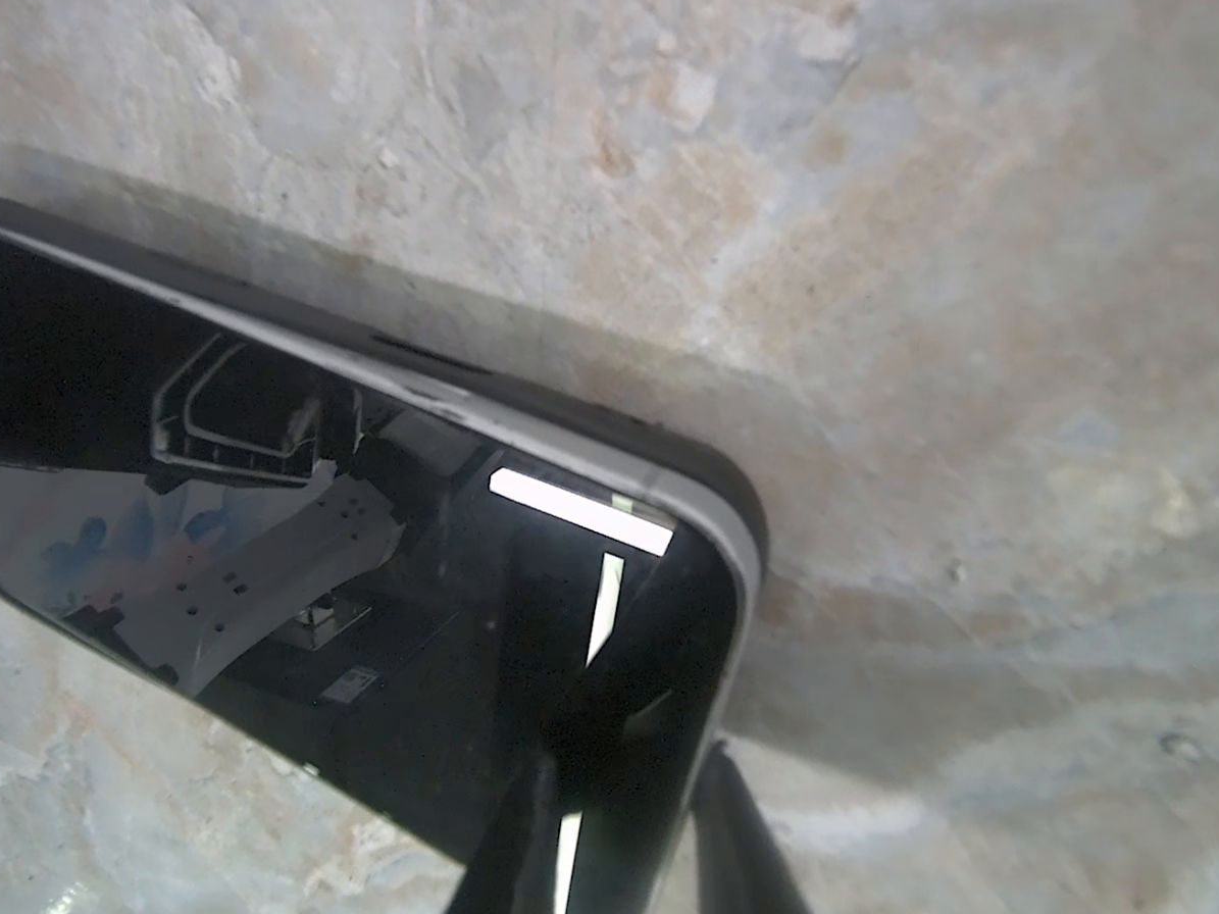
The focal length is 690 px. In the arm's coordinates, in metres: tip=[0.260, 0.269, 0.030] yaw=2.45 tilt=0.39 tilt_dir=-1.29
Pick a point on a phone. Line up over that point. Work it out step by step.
Phone: at (361, 538)
Going straight down, the gripper lands at: (618, 792)
Offset right in the image ≈ -0.041 m
Offset up in the image ≈ 0.029 m
Image right, in the arm's axes = (cos(yaw), sin(yaw)) = (cos(2.45), sin(2.45)) = (-0.770, 0.638)
Image up, in the arm's axes = (-sin(yaw), cos(yaw)) = (-0.638, -0.770)
Move = offset right × image right + offset up × image up = -0.041 × (-0.770, 0.638) + 0.029 × (-0.638, -0.770) = (0.013, -0.048) m
Target = tip + move = (0.260, 0.269) + (0.013, -0.048) = (0.273, 0.221) m
Length of the move = √(0.013² + (-0.048)²) = 0.050 m
Lined up to begin with (within 0.02 m)? 0.050 ≥ 0.02, so no
